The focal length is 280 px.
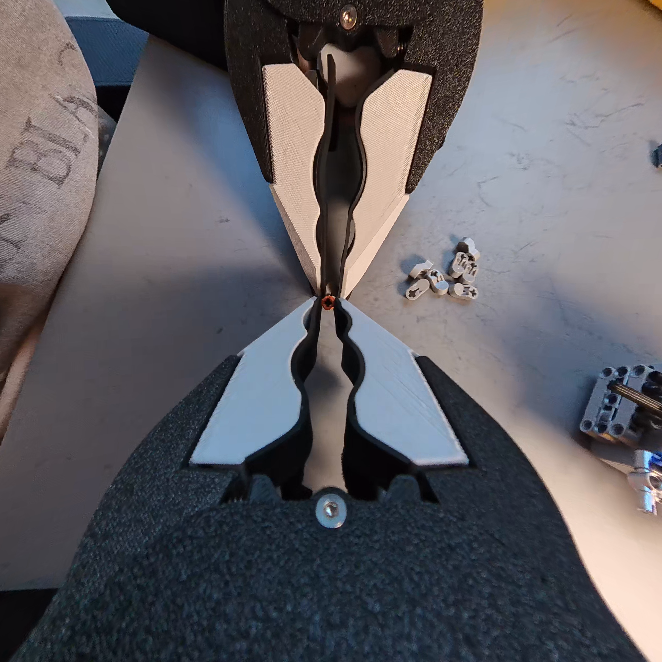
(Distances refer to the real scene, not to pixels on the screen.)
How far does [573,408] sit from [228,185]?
25.0cm

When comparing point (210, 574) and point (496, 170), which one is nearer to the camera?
point (210, 574)

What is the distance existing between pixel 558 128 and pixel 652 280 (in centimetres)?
11.9

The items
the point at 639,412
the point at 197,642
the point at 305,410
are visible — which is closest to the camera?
the point at 197,642

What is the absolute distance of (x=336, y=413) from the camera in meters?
0.157

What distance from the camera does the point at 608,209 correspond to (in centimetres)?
18.3

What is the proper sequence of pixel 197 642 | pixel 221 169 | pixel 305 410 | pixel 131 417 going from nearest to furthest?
1. pixel 197 642
2. pixel 305 410
3. pixel 131 417
4. pixel 221 169

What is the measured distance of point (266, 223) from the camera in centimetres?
18.0

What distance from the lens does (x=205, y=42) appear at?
19.5 cm

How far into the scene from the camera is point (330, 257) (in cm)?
17.6

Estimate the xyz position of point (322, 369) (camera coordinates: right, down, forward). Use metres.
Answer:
(-0.005, 0.023, 0.162)

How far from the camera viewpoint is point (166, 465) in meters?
0.063

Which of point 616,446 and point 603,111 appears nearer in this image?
point 616,446

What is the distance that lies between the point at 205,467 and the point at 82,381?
0.148 meters

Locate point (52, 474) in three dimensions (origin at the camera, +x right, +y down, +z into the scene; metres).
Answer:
(-0.149, 0.077, 0.149)

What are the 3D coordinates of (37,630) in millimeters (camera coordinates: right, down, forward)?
(-44, 45, 42)

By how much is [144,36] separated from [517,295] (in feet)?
1.543

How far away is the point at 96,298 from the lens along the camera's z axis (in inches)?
6.65

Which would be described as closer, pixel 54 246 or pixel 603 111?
pixel 54 246

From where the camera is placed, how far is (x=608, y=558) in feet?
0.468

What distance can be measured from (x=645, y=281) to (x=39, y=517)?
0.370 meters

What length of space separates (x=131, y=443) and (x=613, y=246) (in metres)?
0.313

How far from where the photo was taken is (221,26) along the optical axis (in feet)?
0.624
